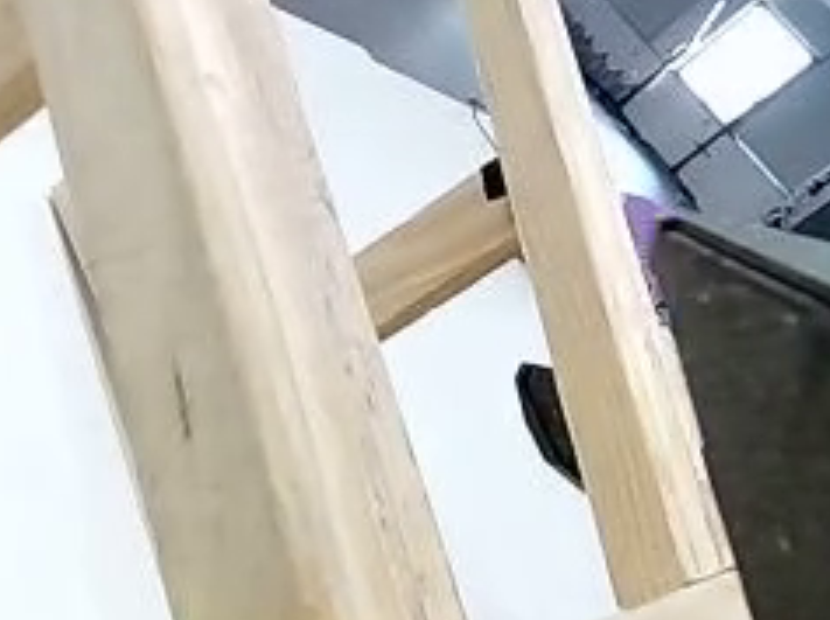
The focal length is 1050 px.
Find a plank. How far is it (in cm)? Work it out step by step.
Pixel: (635, 429)
Edges: (521, 234), (618, 208)
Size in pixels = √((618 − 521)² + (234 − 208)²) = 100 px
Physical size ≈ 2.4 cm
Depth = focal length × physical size / size in pixels = 1050 × 2.4 / 100 = 25.2 cm
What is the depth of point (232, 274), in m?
0.104
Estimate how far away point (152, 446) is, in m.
0.104
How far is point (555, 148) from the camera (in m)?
0.262
